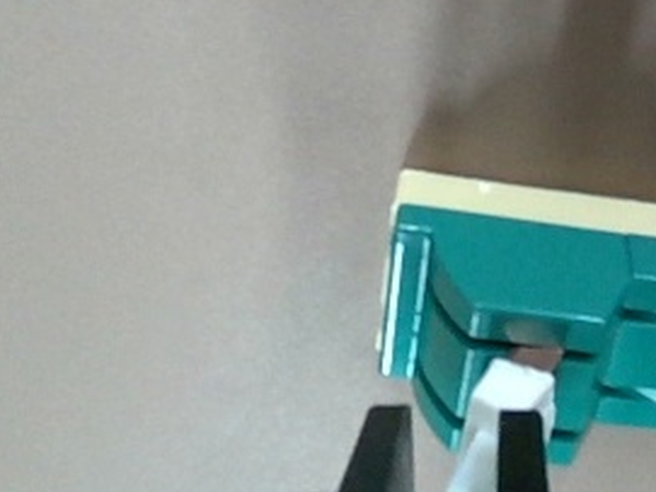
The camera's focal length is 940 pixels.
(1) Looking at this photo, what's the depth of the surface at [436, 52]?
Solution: 20.1 cm.
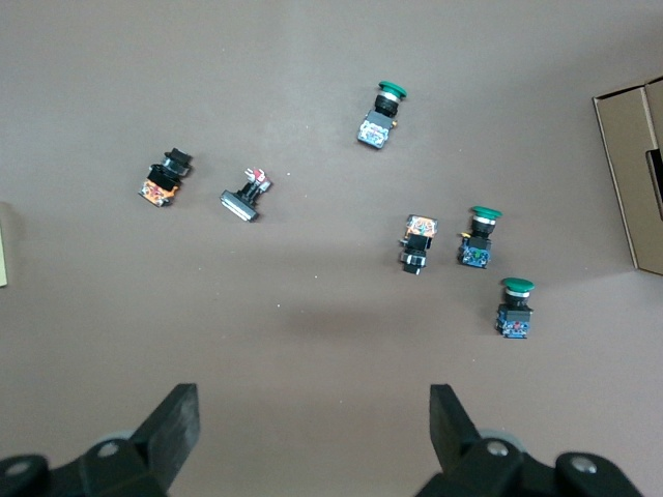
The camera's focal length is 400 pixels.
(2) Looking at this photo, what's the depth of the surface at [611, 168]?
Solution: 52.7 cm.
